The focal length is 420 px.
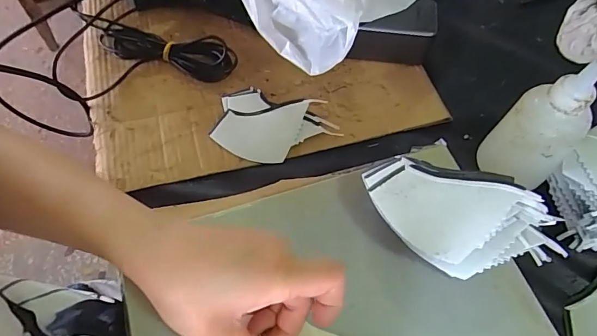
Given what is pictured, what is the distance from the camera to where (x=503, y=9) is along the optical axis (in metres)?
0.534

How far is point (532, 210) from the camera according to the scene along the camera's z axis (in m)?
0.304

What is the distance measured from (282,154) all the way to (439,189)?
161mm

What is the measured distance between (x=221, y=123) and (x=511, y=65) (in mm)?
337

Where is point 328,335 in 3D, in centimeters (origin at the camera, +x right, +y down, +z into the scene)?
(2.1, 11.8, 29.3)

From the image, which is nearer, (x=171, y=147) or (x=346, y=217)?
(x=346, y=217)

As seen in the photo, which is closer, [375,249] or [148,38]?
[375,249]

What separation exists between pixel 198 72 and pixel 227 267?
0.907 feet

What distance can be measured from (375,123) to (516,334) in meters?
0.227

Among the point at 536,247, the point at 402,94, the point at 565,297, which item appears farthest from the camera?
the point at 402,94

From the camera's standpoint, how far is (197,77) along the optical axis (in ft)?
1.490

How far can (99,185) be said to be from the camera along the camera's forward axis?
27.7 centimetres

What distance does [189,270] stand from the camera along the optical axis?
0.236m

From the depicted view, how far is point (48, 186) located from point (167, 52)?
0.749ft

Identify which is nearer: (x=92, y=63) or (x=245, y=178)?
(x=245, y=178)

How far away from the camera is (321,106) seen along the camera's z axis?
0.441 m

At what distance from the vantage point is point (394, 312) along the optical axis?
0.308 meters

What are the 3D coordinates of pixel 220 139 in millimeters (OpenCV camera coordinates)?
(-77, -28, 413)

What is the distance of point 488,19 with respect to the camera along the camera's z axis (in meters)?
0.522

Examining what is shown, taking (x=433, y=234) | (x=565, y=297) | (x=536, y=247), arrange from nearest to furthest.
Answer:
(x=433, y=234) → (x=536, y=247) → (x=565, y=297)

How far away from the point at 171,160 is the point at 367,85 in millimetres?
223

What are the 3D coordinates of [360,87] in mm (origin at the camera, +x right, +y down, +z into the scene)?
(68, -89, 459)

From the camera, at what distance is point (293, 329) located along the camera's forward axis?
0.905 ft
